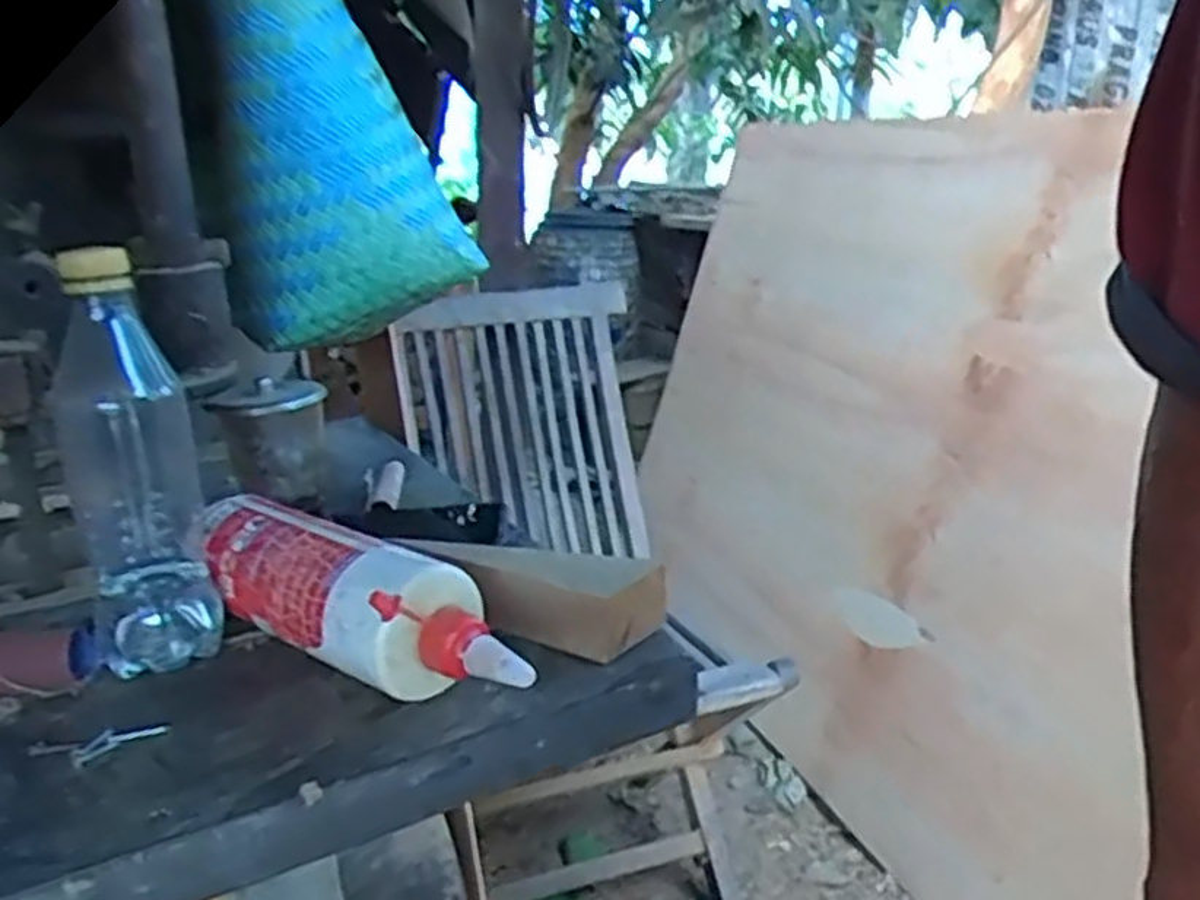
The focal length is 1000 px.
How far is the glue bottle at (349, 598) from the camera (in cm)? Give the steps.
Edge pixels: (203, 550), (536, 674)
Real size ~ 17.8 cm
Size in pixels = sqrt((536 - 203)**2 + (674 - 550)**2) = 355 px
Distance from the camera = focal length * real size / size in pixels = 1000 * 17.8 / 355 = 50.1 cm
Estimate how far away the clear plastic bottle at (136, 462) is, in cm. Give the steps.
Edge pixels: (85, 247), (169, 672)
Real size ~ 22.4 cm
Size in pixels = sqrt((169 - 85)**2 + (672 - 247)**2) = 433 px
Distance from the camera = focal length * real size / size in pixels = 1000 * 22.4 / 433 = 51.7 cm
